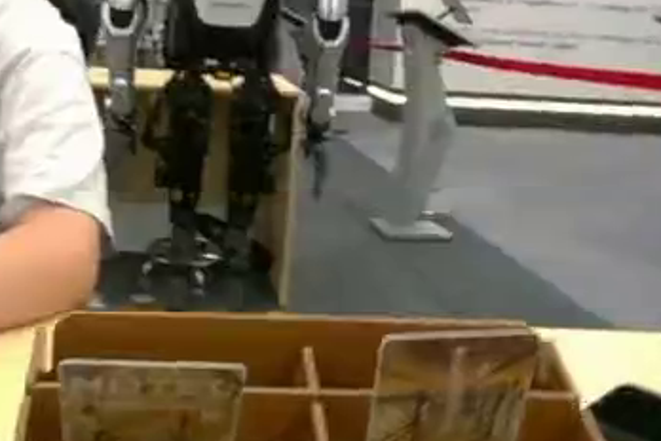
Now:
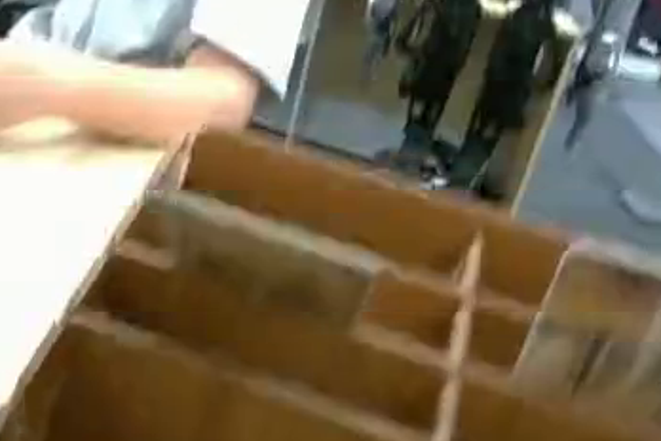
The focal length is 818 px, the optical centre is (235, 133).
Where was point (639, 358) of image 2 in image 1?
[450, 402]
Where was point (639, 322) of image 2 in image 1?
[443, 375]
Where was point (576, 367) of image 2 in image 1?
[410, 425]
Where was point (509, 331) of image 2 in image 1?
[355, 412]
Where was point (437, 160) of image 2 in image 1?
[206, 236]
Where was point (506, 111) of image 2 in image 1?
[255, 176]
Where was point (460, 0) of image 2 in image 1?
[190, 87]
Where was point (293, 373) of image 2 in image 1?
out of view
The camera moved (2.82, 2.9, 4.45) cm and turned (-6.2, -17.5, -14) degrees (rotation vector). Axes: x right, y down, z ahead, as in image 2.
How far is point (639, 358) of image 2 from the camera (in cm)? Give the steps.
Same point in image 1: (450, 402)
Lens distortion: small
With the camera's turn undone = (450, 402) rotated by (6.2, 17.5, 14) degrees = (662, 413)
Disparity in y = 413 − 358 = 55 px
Pixels from centre = 413 − 133 = 280 px
Depth = (focal length × move down − pixels from centre × move ahead) / disparity = (818 × 2.9 − 280 × 4.45) / 55 = (2372.2 − 1246) / 55 = 1126.2 / 55 = 20.5 cm
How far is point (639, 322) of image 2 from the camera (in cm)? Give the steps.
Same point in image 1: (443, 375)
Lens distortion: small
With the camera's turn undone = (443, 375) rotated by (6.2, 17.5, 14) degrees = (662, 384)
Disparity in y = 384 − 322 = 62 px
Pixels from centre = 384 − 133 = 251 px
Depth = (focal length × move down − pixels from centre × move ahead) / disparity = (818 × 2.9 − 251 × 4.45) / 62 = (2372.2 − 1116.95) / 62 = 1255.25 / 62 = 20.2 cm
